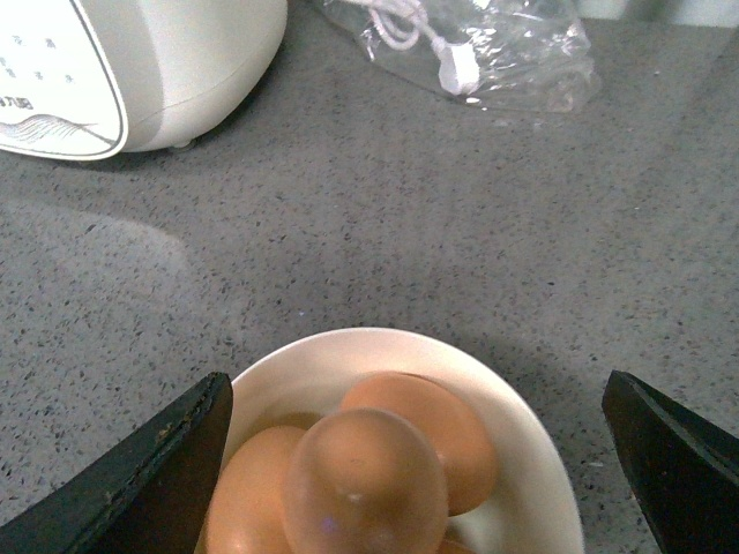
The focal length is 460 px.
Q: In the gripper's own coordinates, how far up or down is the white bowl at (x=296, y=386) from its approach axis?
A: 4.0 cm down
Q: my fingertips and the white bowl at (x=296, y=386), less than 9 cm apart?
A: yes
